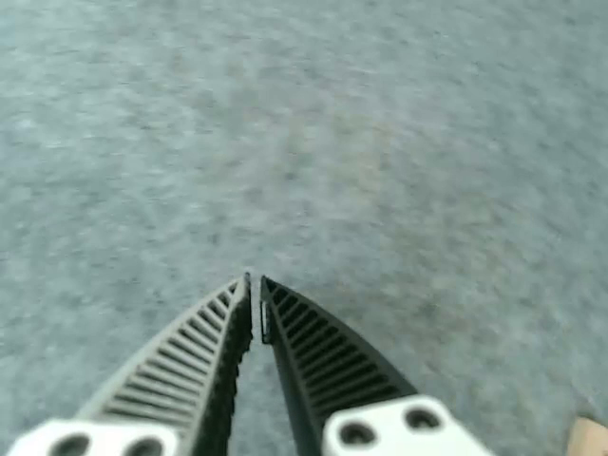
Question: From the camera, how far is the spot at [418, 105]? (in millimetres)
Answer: 211 millimetres.

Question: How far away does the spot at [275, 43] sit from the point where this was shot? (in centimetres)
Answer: 21.3 centimetres.

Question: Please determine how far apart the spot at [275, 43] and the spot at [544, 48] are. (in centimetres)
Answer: 14.7 centimetres.

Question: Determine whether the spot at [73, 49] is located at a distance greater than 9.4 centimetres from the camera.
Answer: Yes.

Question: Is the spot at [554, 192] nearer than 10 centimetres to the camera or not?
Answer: No.

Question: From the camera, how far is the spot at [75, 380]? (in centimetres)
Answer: 15.6 centimetres.

